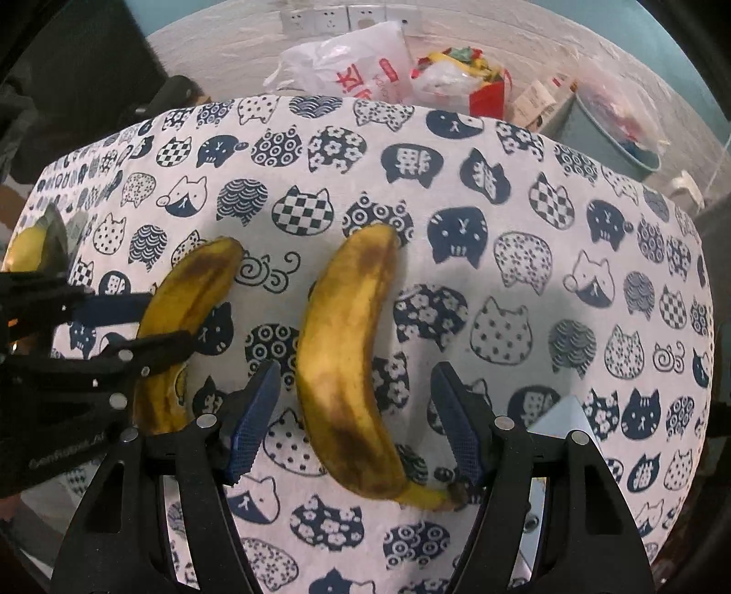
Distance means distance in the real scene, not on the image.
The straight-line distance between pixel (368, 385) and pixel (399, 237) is 8.5 cm.
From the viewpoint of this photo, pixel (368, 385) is 11.8 cm away.
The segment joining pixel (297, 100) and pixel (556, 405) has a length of 26.6 cm.
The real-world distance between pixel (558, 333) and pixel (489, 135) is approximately 13.4 cm.
